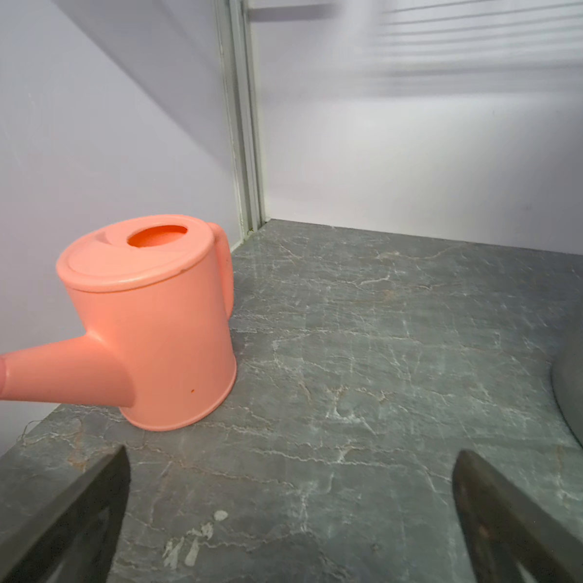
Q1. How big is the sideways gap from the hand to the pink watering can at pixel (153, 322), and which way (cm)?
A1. I'd say 7.4 cm left.

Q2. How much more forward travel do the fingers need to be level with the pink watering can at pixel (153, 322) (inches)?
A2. Approximately 3.9 in.

